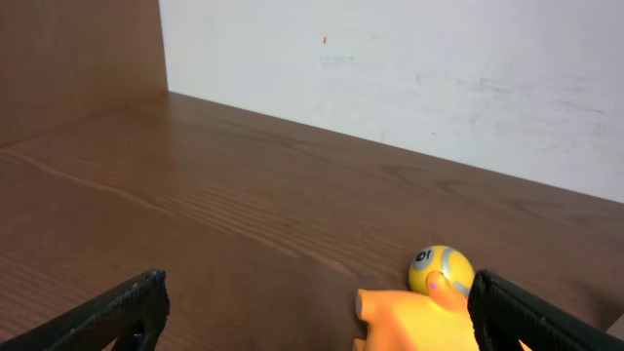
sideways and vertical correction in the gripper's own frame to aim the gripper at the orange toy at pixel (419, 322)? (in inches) right: 2.8 inches, down: 4.3 inches
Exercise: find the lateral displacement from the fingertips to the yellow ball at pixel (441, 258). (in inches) right: 4.4 inches
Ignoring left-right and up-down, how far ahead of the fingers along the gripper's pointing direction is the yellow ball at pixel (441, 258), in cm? approx. 14.9 centimetres
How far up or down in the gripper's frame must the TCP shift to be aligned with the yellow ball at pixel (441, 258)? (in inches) down: 4.6 inches
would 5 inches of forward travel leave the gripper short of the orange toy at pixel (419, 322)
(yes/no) no
